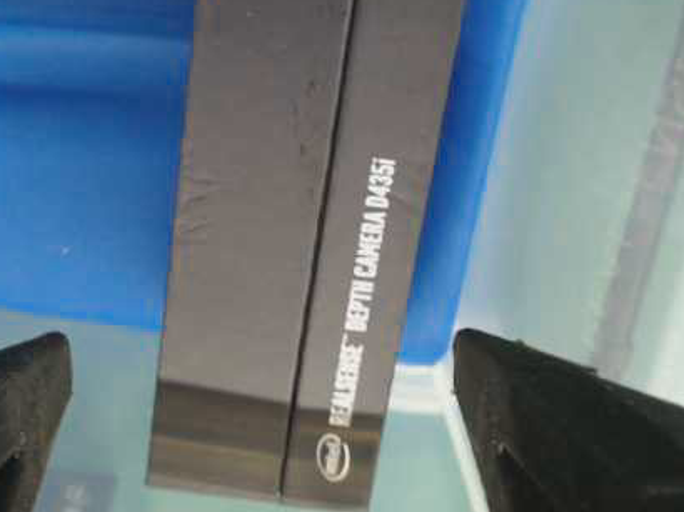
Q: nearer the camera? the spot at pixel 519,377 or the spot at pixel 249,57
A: the spot at pixel 519,377
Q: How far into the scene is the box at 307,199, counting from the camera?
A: approximately 224 millimetres
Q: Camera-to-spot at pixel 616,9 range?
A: approximately 248 millimetres
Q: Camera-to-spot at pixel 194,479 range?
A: approximately 243 millimetres
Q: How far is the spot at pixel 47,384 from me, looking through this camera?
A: approximately 141 millimetres
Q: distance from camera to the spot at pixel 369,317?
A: approximately 232 millimetres
